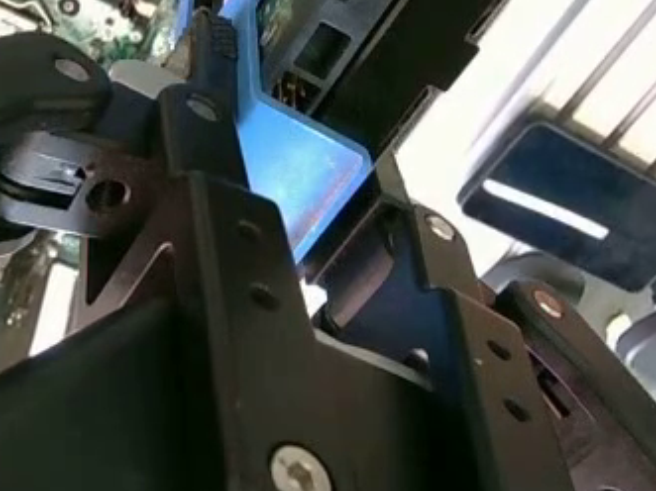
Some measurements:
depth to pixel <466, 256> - 13 cm
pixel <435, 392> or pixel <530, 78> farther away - pixel <530, 78>
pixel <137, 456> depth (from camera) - 7 cm
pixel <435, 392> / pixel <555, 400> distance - 3 cm
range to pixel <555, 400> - 12 cm
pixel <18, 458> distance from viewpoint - 6 cm
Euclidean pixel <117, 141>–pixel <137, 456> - 5 cm
